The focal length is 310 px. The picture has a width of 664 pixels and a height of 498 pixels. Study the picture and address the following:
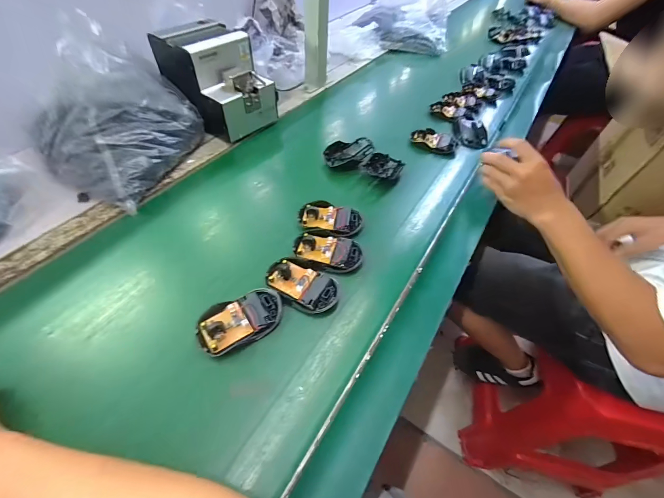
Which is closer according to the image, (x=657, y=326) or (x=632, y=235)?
(x=657, y=326)

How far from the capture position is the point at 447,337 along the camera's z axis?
117.8 centimetres

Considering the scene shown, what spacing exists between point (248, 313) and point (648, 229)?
77.6 centimetres

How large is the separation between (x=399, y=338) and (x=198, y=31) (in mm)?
635

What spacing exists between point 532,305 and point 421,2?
3.455ft

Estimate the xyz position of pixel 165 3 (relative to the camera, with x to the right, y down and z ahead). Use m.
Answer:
(-0.359, -0.531, 0.669)

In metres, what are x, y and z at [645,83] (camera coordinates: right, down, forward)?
(0.818, -0.434, 0.809)

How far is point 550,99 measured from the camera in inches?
78.99

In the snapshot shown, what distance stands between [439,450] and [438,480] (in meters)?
0.09

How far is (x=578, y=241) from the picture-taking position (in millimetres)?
424

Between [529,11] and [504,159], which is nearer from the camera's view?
[504,159]

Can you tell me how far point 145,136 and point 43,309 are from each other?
0.28 m

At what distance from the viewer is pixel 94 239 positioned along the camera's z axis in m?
0.42

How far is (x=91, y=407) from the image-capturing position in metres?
0.29

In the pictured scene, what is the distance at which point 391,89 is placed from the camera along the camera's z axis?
776 mm

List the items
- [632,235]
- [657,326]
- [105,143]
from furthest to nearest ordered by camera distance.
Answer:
[632,235]
[105,143]
[657,326]

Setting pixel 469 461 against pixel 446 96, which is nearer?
pixel 446 96

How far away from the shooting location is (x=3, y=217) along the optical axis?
1.368ft

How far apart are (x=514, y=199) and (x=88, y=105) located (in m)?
0.66

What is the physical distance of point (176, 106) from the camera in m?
0.52

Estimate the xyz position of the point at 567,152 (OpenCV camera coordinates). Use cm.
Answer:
(147.8, -60.2, 193.9)

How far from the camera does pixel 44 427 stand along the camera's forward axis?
273 mm

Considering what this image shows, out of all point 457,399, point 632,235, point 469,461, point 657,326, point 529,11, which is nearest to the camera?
point 657,326
